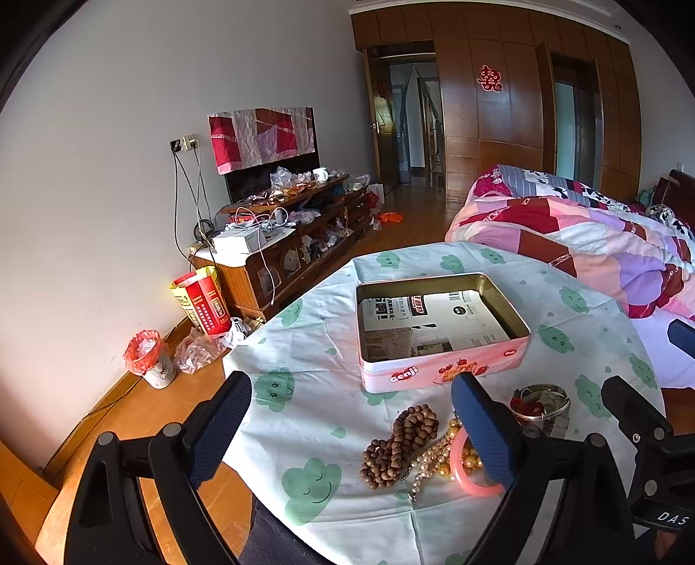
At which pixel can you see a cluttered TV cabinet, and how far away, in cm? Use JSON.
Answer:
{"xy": [287, 244], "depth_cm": 134.9}

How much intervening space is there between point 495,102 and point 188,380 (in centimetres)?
355.6

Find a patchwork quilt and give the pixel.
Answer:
[587,244]

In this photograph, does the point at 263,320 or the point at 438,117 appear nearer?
the point at 263,320

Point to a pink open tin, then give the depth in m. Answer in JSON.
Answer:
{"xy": [439, 374], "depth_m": 0.261}

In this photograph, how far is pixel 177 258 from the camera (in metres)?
1.207

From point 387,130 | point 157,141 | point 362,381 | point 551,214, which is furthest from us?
point 387,130

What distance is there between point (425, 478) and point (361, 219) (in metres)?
2.075

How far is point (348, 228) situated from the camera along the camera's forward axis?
1943 mm

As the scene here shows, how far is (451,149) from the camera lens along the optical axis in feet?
8.485

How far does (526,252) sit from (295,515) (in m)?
0.732

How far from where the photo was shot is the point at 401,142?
3805 mm

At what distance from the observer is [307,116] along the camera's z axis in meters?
1.620

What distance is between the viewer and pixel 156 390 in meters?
1.008

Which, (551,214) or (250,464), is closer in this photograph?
(250,464)

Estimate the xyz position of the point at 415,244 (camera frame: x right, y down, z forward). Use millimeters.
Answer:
(506, -430, 2009)

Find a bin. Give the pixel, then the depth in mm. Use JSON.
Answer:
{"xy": [148, 357], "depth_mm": 907}

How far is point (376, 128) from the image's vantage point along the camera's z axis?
2.772 m

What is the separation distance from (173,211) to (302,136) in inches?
41.31

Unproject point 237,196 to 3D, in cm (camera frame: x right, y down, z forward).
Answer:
(-65.7, -59.8, 137.8)

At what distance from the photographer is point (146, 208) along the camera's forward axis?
980 mm
